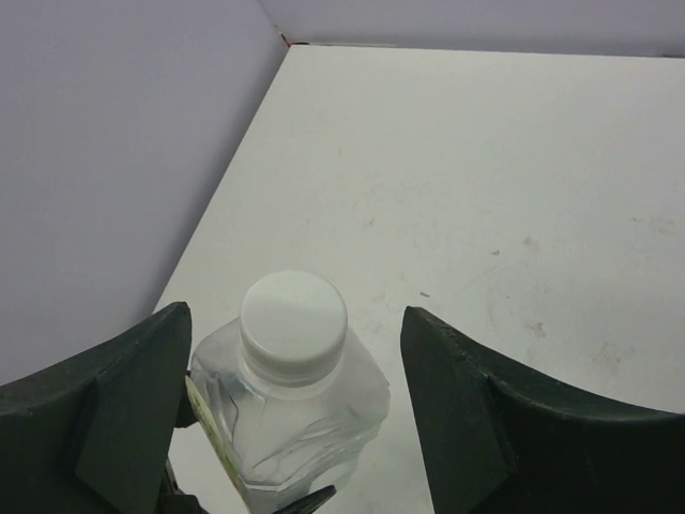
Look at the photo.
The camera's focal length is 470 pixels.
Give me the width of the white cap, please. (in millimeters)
37

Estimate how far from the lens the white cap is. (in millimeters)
168

